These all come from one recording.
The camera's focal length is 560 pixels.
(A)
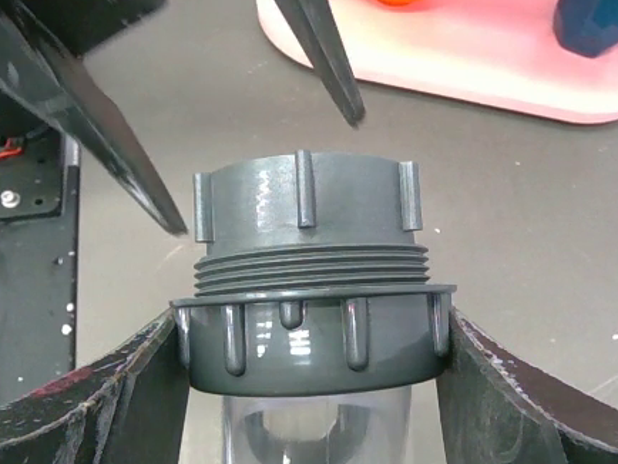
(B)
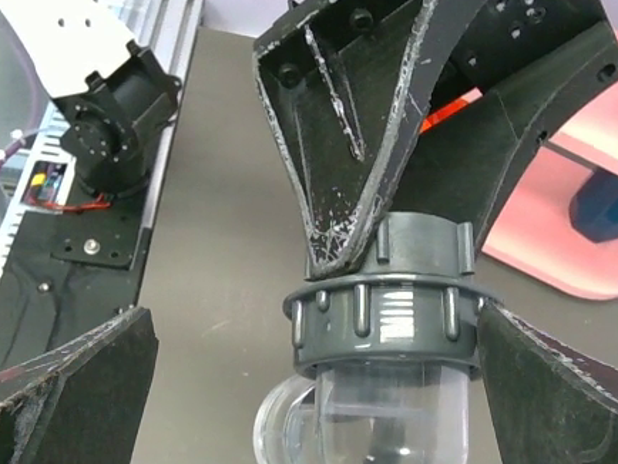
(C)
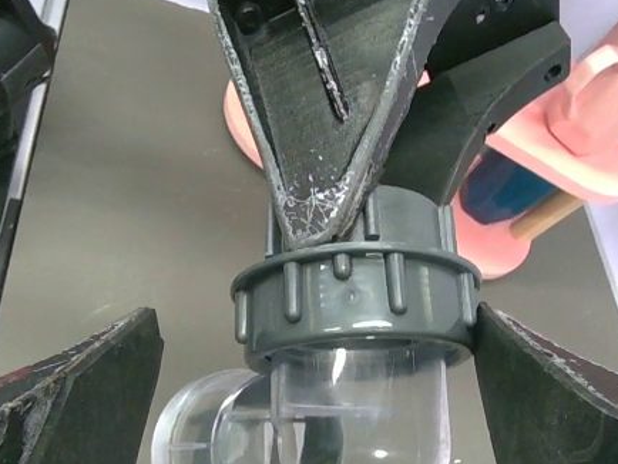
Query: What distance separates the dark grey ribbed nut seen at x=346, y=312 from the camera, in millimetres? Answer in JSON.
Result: {"estimate_mm": 125}
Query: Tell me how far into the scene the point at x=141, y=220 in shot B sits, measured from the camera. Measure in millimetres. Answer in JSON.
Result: {"estimate_mm": 542}
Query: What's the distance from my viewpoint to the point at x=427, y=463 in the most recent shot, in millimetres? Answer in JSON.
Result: {"estimate_mm": 131}
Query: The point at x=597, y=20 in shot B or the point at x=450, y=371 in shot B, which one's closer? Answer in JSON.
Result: {"estimate": "point at x=450, y=371 in shot B"}
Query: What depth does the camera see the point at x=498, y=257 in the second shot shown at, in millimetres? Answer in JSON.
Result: {"estimate_mm": 595}
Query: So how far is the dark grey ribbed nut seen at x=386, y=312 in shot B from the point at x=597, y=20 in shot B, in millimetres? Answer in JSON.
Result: {"estimate_mm": 133}
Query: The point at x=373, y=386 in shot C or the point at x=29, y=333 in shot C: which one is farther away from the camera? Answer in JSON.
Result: {"estimate": "point at x=29, y=333 in shot C"}
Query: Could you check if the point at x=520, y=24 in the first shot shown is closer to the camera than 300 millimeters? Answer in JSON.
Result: {"estimate": false}
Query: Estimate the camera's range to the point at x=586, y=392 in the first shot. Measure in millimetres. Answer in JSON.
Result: {"estimate_mm": 398}
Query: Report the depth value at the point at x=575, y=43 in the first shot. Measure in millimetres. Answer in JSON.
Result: {"estimate_mm": 512}
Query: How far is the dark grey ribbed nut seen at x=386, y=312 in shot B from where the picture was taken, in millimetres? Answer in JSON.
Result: {"estimate_mm": 147}
